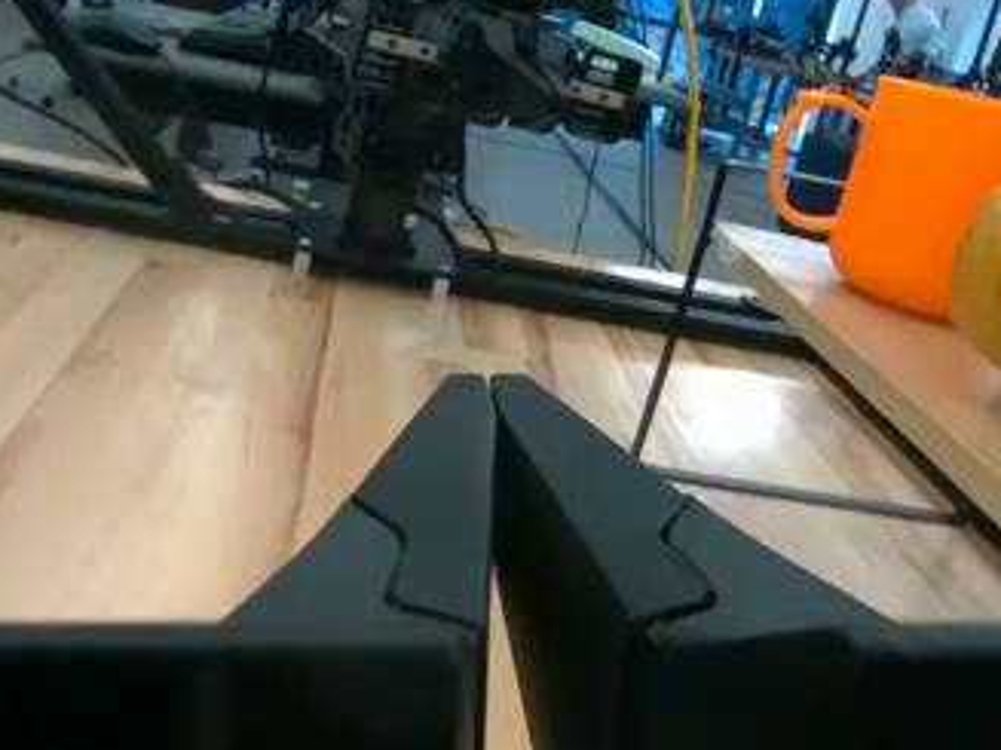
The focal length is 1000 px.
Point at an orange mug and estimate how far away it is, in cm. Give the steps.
Location: (947, 142)
Opposite edges: (887, 304), (942, 87)
Apparent size = sqrt((942 - 887)^2 + (304 - 87)^2) = 224 px
Actual size ≈ 9.0 cm
Depth = focal length * actual size / apparent size = 1000 * 9.0 / 224 = 40.2 cm
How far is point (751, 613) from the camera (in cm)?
6.0
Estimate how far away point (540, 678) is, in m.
0.084
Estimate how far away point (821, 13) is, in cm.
487.8
